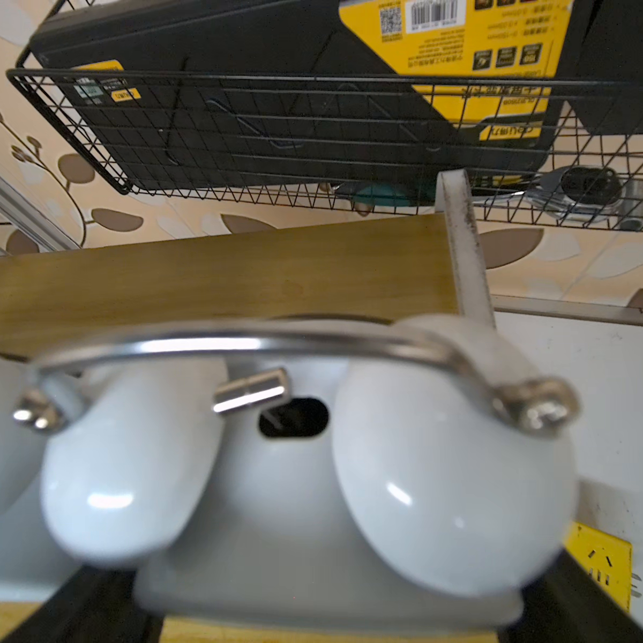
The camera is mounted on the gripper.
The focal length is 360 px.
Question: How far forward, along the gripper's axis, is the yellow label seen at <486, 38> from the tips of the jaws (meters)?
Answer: Estimated 0.100 meters.

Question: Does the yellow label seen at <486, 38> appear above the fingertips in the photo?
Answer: Yes.

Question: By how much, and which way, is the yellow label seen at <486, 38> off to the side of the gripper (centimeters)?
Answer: Probably 6.0 centimeters right.

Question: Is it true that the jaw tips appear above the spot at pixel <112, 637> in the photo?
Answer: Yes.

